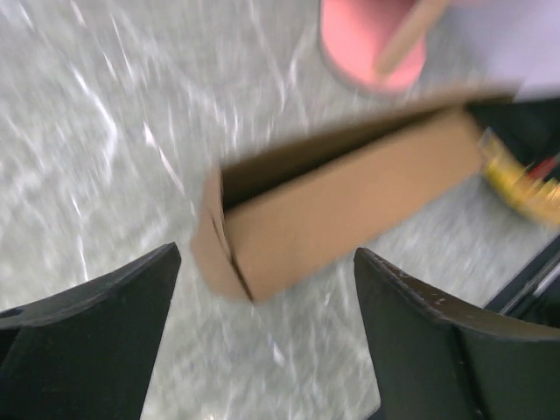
> What's the lateral misalignment of the box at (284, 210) relative to the jaws in centimeters? Tell me briefly.
Just about 0.9 centimetres to the right.
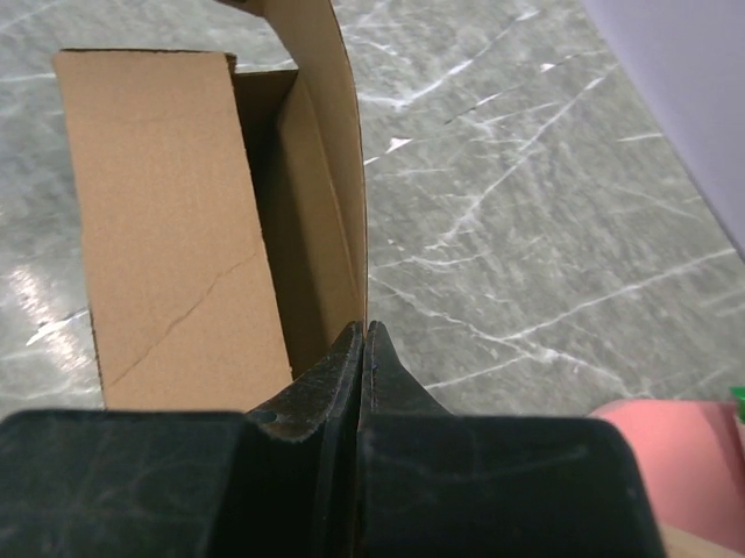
> What's the lateral misalignment of the box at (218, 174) relative to the jaws in centimeters? Tell me briefly.
Just about 5.8 centimetres to the left.
